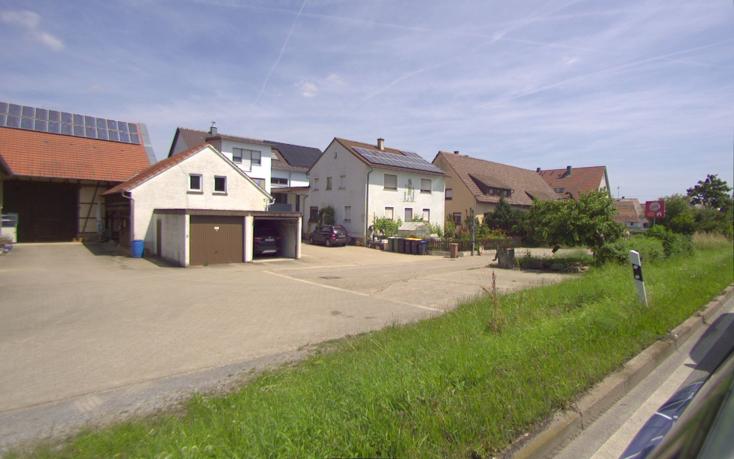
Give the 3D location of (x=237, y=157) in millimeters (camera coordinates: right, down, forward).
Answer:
(-12035, -6284, 36523)

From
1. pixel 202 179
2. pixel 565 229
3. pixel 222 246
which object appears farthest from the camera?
pixel 202 179

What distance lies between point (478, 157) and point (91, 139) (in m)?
42.6

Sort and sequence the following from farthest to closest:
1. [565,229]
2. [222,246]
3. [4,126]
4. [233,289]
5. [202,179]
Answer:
[4,126] > [202,179] > [222,246] > [565,229] > [233,289]

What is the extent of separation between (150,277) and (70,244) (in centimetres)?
1843

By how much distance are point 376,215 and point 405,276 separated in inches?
631

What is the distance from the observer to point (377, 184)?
106 ft

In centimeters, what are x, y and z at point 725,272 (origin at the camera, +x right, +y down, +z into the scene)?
(1043, 130, 1091)

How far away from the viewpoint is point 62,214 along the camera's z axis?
92.8 feet

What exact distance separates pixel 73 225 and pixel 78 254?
33.6ft

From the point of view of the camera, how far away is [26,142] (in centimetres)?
2807

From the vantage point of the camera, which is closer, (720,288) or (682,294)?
(682,294)

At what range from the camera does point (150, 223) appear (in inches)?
834

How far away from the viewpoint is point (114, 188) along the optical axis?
1031 inches

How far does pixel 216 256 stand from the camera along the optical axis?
17881 mm

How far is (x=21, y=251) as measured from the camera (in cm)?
2165

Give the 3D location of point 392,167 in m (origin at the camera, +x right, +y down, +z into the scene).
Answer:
(2.65, -4.80, 32.77)

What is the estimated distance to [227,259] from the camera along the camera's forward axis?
1818 cm

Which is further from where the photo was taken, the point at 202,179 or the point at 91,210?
the point at 91,210

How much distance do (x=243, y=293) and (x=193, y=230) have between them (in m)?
7.92

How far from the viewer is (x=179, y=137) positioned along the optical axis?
38.1 m

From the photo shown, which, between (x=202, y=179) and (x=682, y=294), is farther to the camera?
(x=202, y=179)

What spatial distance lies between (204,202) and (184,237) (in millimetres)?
6823
